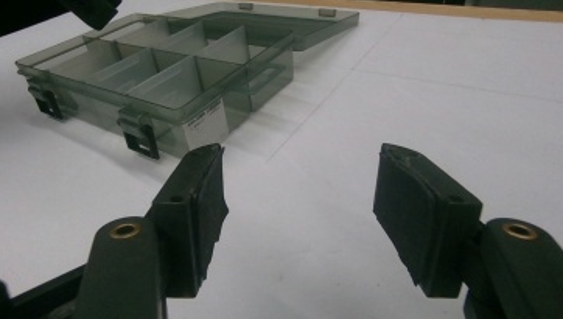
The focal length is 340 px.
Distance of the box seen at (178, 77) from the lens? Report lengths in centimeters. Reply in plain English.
From the viewpoint of this photo, the box seen at (178, 77) is 24 cm away.
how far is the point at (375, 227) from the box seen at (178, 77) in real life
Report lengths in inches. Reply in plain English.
The distance of the box seen at (178, 77) from the point at (375, 227) is about 7 in.
